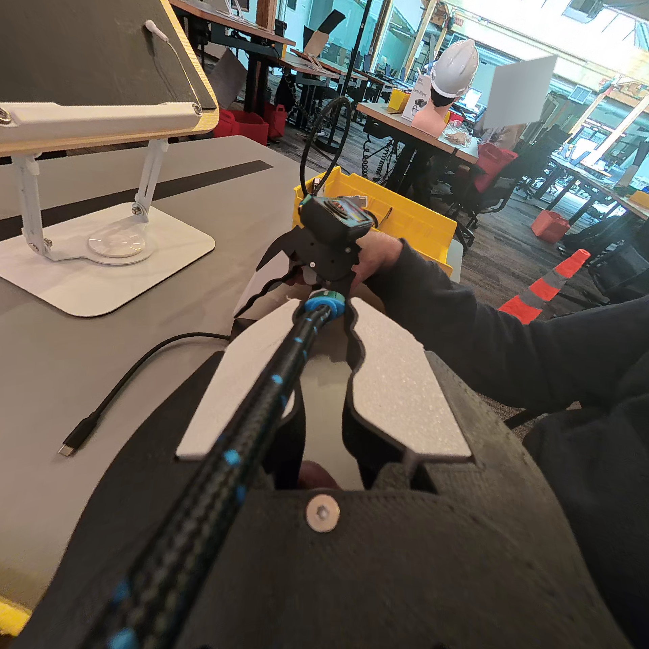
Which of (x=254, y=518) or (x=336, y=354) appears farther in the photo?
(x=336, y=354)

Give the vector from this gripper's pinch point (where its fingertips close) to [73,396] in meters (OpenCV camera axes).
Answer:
(-0.225, 0.075, 0.102)

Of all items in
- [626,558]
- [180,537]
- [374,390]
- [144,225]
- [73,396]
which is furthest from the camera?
[144,225]

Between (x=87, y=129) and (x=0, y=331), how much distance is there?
0.680ft

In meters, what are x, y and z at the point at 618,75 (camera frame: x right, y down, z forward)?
(5.049, -4.272, 4.672)

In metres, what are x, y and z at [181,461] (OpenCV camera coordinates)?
(-0.032, 0.031, 0.062)

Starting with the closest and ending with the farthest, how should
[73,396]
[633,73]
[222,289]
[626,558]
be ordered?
[626,558]
[73,396]
[222,289]
[633,73]

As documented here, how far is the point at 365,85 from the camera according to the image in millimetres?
4994

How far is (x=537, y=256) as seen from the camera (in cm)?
323.0

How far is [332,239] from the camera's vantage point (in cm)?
22.7

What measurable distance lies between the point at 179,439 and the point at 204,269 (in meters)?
0.382

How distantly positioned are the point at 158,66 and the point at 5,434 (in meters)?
0.391

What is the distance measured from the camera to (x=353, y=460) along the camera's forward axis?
280 millimetres

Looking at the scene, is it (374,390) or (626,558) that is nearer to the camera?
(374,390)

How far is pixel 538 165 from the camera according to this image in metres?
2.207

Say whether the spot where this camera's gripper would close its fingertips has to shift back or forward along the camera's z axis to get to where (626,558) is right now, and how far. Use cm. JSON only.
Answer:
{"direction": "forward", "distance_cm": 4.8}

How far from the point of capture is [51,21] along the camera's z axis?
0.745 ft

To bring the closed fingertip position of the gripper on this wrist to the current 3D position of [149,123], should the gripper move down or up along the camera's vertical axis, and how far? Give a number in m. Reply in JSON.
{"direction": "up", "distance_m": 0.194}

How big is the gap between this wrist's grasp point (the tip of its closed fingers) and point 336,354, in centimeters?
23.1

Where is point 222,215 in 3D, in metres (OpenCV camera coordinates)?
(-0.192, -0.207, 0.515)

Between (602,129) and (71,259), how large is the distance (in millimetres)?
7735

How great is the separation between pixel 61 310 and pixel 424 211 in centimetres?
60.4

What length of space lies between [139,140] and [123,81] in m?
0.049

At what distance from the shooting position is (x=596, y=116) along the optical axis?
193.34 inches

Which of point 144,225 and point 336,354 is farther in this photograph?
point 144,225

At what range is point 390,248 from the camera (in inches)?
13.53

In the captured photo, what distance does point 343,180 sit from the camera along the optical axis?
1.928 ft
